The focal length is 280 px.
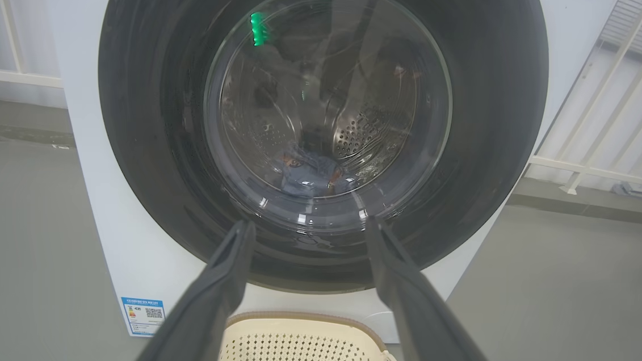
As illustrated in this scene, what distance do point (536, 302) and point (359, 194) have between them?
2.270 feet

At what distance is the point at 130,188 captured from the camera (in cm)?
33.6

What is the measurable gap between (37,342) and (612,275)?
60.77 inches

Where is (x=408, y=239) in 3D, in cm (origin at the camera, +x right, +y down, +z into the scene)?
(11.9, 8.1, 37.5)

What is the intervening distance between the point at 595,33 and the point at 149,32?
0.469 meters

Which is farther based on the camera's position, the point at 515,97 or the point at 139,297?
the point at 139,297

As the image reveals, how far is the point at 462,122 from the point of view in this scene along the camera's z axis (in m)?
0.310

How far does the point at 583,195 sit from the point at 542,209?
24.5 cm

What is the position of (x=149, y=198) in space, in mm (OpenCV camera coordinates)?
(-199, 21, 313)

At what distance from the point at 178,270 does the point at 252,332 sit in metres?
0.157

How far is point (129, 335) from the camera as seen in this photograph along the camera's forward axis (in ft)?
1.628

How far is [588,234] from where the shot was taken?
1101 mm

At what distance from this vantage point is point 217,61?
282 millimetres

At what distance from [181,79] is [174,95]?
1.8 centimetres

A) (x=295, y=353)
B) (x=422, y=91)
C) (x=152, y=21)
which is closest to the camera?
(x=152, y=21)

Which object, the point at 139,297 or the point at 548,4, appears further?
the point at 139,297

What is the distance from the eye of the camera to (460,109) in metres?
0.304

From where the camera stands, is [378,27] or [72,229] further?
[72,229]

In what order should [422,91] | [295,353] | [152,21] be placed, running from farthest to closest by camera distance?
[295,353] → [422,91] → [152,21]

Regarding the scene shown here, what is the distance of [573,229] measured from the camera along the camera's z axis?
110.9cm

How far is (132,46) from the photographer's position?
234mm

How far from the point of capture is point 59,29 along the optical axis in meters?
0.243

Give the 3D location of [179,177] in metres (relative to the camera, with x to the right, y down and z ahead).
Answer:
(-0.163, -0.003, 0.313)
